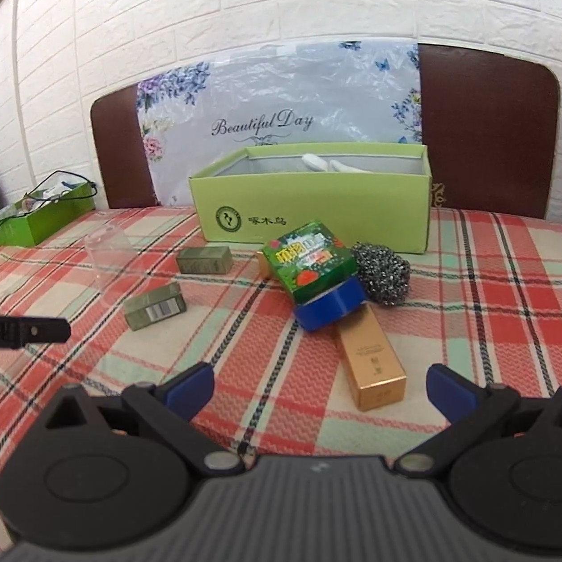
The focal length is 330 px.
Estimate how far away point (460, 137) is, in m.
0.406
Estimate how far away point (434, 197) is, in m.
0.467
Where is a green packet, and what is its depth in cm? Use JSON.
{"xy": [309, 259], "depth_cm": 27.8}
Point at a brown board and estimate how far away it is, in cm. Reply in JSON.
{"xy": [490, 108], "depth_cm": 37.0}
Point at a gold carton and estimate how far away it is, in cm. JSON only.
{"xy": [376, 373], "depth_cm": 20.0}
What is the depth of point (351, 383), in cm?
21.0
